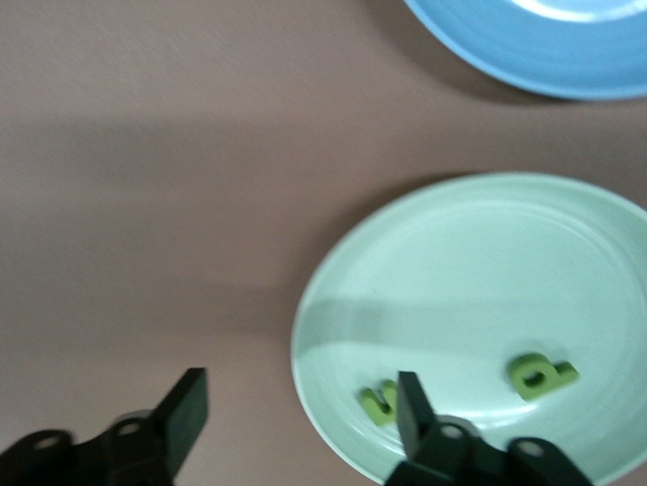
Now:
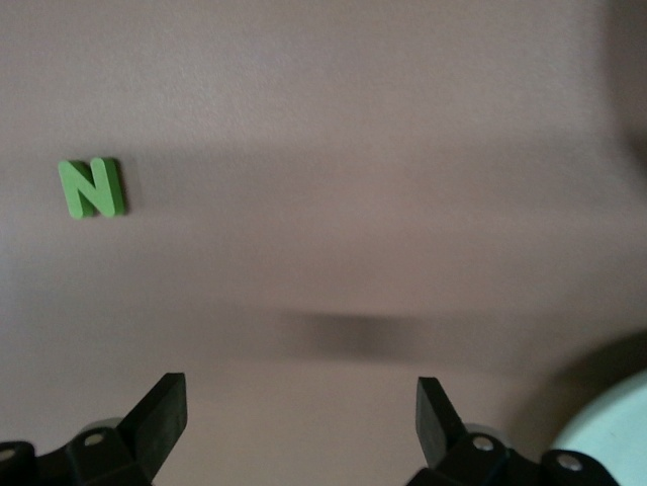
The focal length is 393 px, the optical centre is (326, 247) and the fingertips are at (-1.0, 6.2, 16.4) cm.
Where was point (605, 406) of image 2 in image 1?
[362, 248]
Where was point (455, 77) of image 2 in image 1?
out of view
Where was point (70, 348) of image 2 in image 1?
out of view
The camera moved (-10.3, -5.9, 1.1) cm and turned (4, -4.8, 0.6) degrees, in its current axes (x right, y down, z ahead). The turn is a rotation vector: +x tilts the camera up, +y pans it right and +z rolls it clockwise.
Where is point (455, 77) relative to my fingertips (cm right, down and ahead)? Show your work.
Same point in image 1: out of view, so can't triangulate
Depth ≈ 16.8 cm
Right of the camera = (x − centre x) × depth ÷ focal length = (455 − 326) × 16.8 ÷ 393 = 5.5 cm
Down from the camera = (y − centre y) × depth ÷ focal length = (77 − 247) × 16.8 ÷ 393 = -7.3 cm
From the fingertips = (right, down, depth) − fingertips = (5.5, -7.3, 16.8) − (-1.0, 6.2, 16.4) = (6.5, -13.5, 0.4) cm
Would closing now pinch that exact spot? no
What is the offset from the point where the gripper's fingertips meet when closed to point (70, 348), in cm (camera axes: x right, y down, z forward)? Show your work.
Same point in image 1: out of view, so can't triangulate
Depth ≈ 25.7 cm
Right of the camera ≈ -17.0 cm
Down from the camera ≈ 6.7 cm
From the fingertips = (right, down, depth) − fingertips = (-17.0, 6.7, 25.7) − (-1.0, 6.2, 16.4) = (-16.0, 0.5, 9.3) cm
Would closing now pinch that exact spot? no
